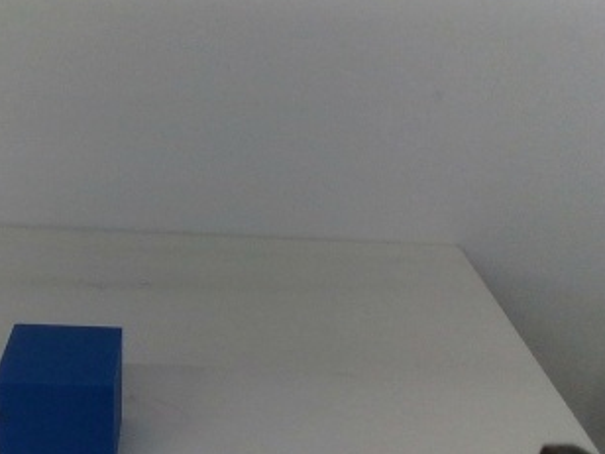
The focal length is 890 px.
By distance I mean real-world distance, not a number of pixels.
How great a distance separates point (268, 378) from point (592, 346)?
0.35 meters

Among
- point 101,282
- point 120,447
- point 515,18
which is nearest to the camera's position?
point 120,447

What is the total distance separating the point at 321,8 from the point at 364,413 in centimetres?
28.9

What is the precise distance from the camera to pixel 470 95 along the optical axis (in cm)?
64.8

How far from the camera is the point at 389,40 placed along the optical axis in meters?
0.63

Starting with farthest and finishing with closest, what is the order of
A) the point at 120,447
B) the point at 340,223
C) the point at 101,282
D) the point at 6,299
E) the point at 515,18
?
the point at 340,223
the point at 515,18
the point at 101,282
the point at 6,299
the point at 120,447

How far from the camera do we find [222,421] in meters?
0.44

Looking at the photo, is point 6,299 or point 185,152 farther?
point 185,152

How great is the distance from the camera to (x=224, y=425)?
0.43 m

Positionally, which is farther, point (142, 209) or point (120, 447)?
point (142, 209)

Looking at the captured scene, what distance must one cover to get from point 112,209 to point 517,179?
29.8 centimetres

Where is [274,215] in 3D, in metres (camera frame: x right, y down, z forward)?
(-0.021, -0.009, 0.664)

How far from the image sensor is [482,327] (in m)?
0.56

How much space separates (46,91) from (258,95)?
149 mm

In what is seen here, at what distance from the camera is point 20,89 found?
23.91 inches

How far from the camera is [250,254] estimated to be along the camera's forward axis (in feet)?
2.10

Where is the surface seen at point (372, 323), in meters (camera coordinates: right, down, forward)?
(0.043, 0.060, 0.555)

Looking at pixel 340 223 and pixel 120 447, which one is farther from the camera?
pixel 340 223

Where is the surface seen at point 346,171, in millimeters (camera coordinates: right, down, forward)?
(32, -40, 658)

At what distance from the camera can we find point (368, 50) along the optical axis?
2.056ft

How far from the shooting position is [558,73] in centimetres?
65.0

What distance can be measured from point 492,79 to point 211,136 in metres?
0.20

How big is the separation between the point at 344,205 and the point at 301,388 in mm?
221
